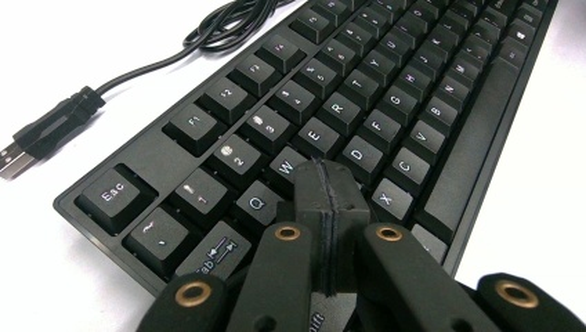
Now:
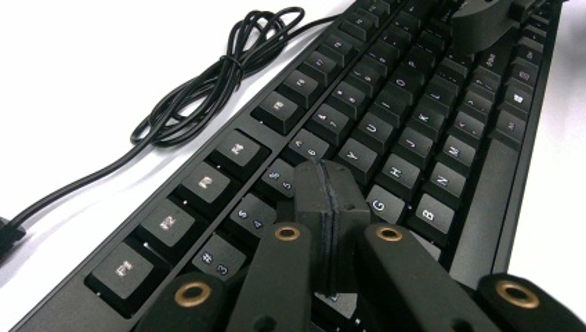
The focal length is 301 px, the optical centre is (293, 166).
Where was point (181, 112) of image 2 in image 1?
[225, 26]
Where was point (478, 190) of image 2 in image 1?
[479, 99]
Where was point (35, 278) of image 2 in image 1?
[112, 139]
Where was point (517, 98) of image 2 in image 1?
[520, 35]
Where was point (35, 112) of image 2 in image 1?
[99, 19]
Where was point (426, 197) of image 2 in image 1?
[434, 98]
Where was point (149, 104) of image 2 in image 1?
[196, 20]
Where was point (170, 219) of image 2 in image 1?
[226, 91]
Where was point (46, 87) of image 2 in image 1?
out of view
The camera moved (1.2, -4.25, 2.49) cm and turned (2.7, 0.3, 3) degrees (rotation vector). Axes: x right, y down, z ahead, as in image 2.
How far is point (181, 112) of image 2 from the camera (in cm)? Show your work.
Match in image 1: (225, 26)
Lens distortion: small
Corrected for the turn = (225, 26) rotated by (-2.7, -0.3, -3) degrees = (218, 46)
Parallax in y = 46 - 112 = -66 px
Pixels from centre = 46 - 166 = -120 px
Depth = (focal length × move down - pixels from centre × move ahead) / parallax = (301 × (-4.25) - (-120) × 2.49) / (-66) = (-1279.25 - (-298.8)) / (-66) = -980.45 / (-66) = 14.9 cm
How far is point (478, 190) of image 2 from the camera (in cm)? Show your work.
Match in image 1: (479, 99)
Lens distortion: small
Corrected for the turn = (479, 99) rotated by (-2.7, -0.3, -3) degrees = (472, 104)
Parallax in y = 104 - 190 = -86 px
Pixels from centre = 104 - 166 = -62 px
Depth = (focal length × move down - pixels from centre × move ahead) / parallax = (301 × (-4.25) - (-62) × 2.49) / (-86) = (-1279.25 - (-154.38)) / (-86) = -1124.87 / (-86) = 13.1 cm
